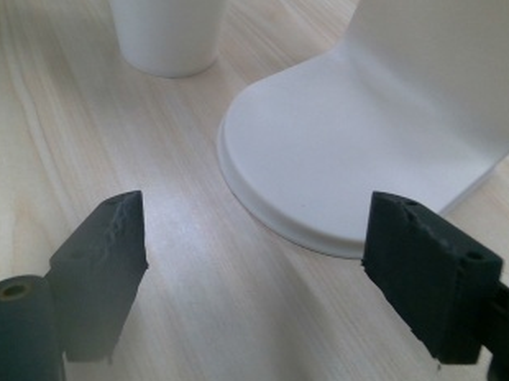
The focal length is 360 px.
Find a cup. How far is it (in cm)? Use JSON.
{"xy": [168, 25], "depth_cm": 16.6}
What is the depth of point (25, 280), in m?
0.06
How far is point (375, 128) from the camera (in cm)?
16.7
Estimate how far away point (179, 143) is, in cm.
16.3
